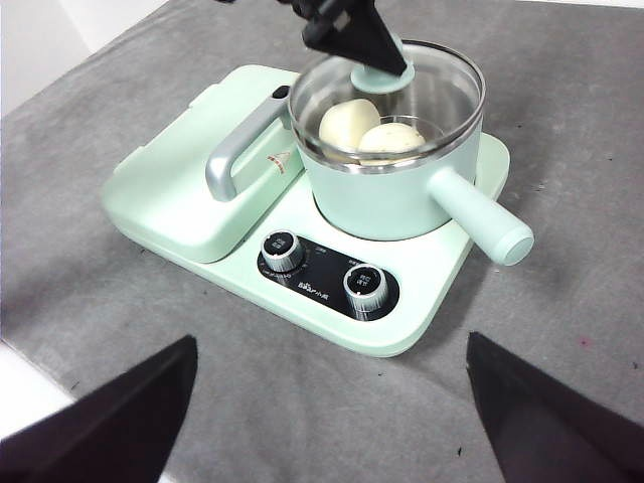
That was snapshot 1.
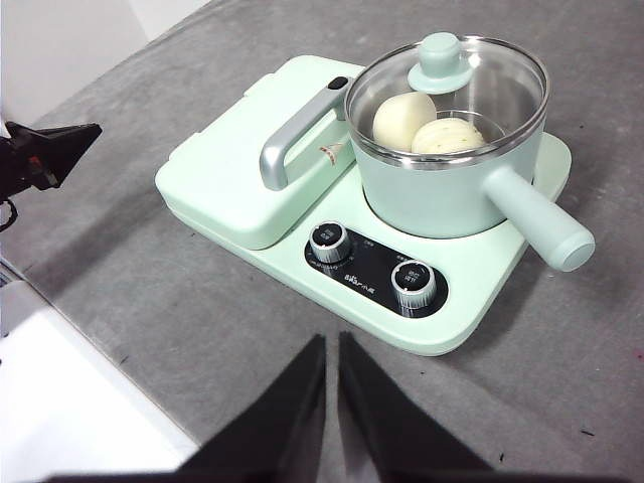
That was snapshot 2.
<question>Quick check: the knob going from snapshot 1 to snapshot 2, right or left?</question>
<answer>Right.</answer>
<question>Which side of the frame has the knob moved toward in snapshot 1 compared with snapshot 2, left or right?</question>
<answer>Left.</answer>
